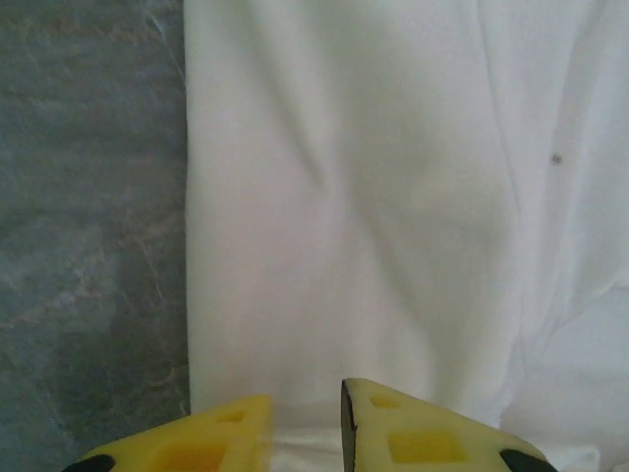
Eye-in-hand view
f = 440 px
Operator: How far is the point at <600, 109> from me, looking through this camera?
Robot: 14.6 centimeters.
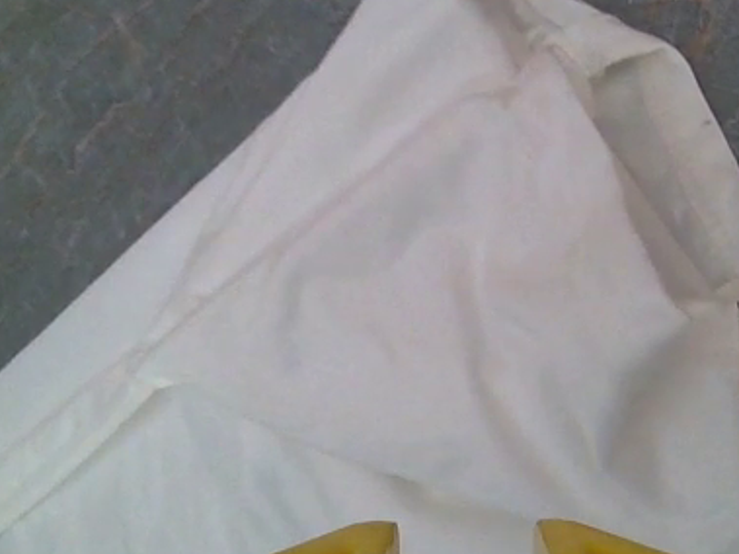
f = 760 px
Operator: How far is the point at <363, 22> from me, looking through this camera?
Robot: 24.4 centimeters.
